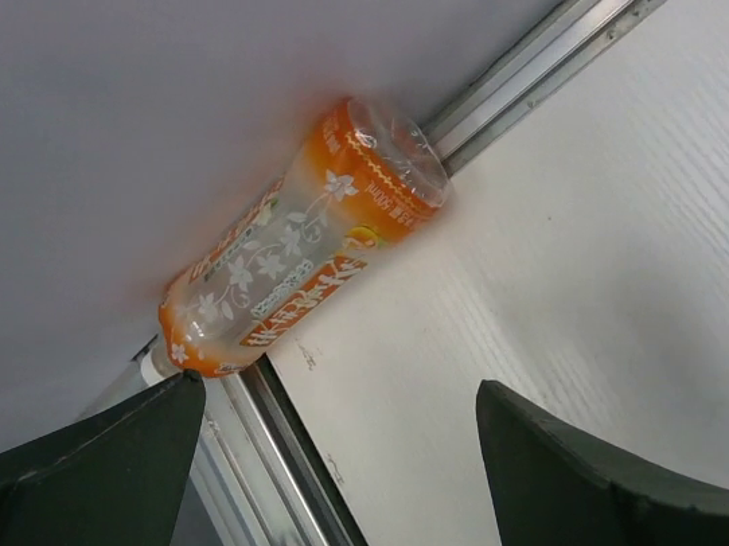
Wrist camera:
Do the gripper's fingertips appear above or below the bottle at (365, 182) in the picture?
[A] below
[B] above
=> A
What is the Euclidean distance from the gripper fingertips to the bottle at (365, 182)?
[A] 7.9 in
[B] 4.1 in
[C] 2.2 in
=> B
